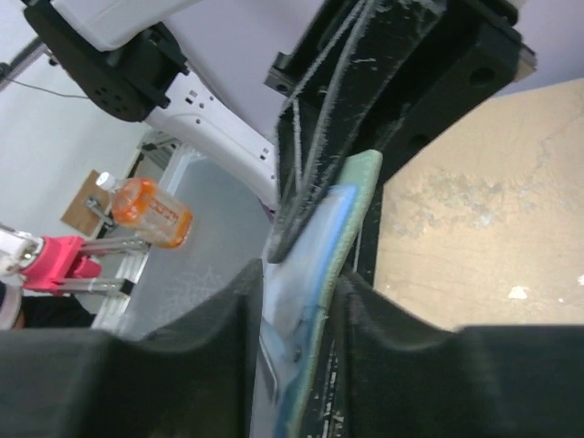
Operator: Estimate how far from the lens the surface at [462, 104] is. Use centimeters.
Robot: ~13.2 centimeters
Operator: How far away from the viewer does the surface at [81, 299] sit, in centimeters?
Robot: ~112.0 centimeters
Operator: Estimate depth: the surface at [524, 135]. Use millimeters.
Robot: ~528 millimeters
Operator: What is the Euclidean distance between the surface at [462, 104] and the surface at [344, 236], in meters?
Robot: ~0.067 meters
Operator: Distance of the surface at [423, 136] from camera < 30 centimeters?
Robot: Yep
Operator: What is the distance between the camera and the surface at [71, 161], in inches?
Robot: ~98.6 inches
